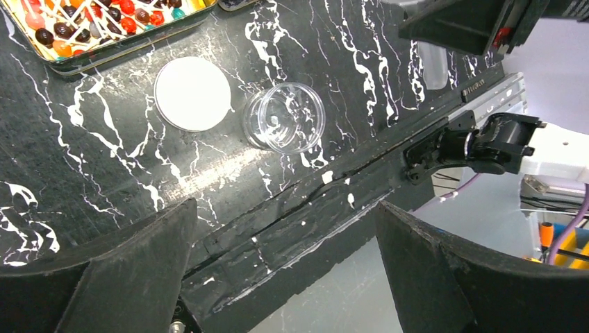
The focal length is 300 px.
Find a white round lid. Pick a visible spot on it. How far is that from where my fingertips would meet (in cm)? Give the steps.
Where the fingertips would meet: pixel (284, 205), depth ≈ 14.9 cm
White round lid: pixel (191, 89), depth ≈ 33.6 cm
Forward = object depth - fingertip depth = 33.6 - 14.9 = 18.7 cm
Right of the fingertips ≈ -10.7 cm
Down from the fingertips ≈ -10.7 cm
Distance = √(forward² + right² + down²) = √(18.7² + (-10.7)² + (-10.7)²) = 24.1 cm
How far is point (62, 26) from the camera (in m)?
0.272
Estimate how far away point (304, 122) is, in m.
0.421
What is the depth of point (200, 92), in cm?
34.0
